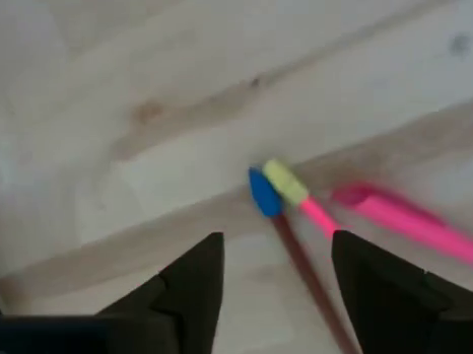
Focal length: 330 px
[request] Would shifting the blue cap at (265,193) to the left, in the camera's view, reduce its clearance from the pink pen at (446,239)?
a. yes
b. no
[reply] b
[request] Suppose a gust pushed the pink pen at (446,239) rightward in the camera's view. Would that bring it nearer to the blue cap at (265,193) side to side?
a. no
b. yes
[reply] a
